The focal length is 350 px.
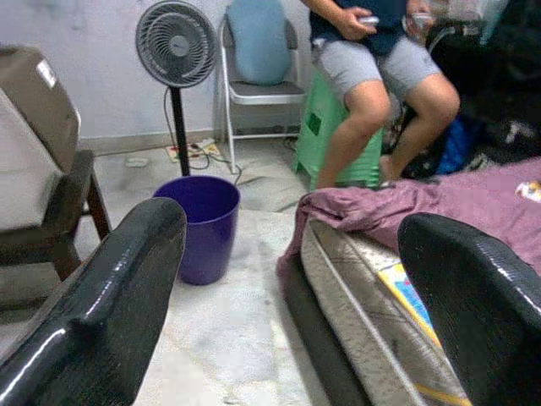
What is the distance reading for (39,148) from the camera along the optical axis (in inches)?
23.34

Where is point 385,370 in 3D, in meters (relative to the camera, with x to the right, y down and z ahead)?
(0.193, 0.289, 0.579)

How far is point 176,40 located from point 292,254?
0.718m

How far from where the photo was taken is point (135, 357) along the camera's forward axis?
0.070 m

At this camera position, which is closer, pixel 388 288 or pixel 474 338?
pixel 474 338

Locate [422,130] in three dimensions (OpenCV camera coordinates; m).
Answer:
(0.543, -0.255, 1.236)

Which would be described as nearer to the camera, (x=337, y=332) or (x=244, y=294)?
(x=337, y=332)

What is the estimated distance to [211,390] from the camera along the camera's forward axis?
828 mm

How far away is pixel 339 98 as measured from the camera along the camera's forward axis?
118.0cm

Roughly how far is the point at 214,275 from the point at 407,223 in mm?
1033

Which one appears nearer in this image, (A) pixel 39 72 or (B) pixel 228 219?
(A) pixel 39 72

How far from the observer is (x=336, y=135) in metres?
1.175

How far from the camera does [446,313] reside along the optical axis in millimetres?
80

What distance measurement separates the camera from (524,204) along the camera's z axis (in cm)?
84.9

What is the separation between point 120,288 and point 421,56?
1368 mm

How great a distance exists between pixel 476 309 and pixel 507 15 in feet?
5.284

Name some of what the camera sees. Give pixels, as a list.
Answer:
- bin (199, 223)

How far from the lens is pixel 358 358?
663mm
